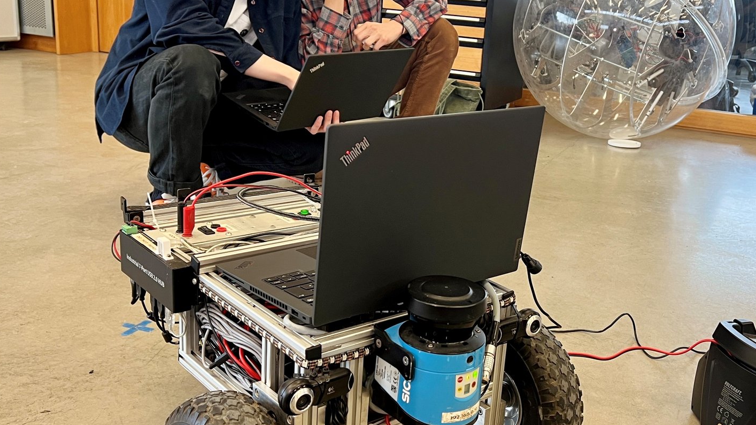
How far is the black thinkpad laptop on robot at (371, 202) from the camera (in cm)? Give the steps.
Endpoints: (233, 280), (519, 255)
Real span ≈ 34.6 cm
Apparent span = √((519 − 233)² + (280 − 255)²) = 287 px
Focal length ≈ 700 px
Depth = focal length × real span ÷ apparent span = 700 × 34.6 ÷ 287 = 84.4 cm
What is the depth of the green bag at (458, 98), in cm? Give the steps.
Endpoints: (438, 99), (482, 99)
Real span ≈ 20.8 cm
Apparent span = 482 − 438 = 44 px
Depth = focal length × real span ÷ apparent span = 700 × 20.8 ÷ 44 = 330.9 cm
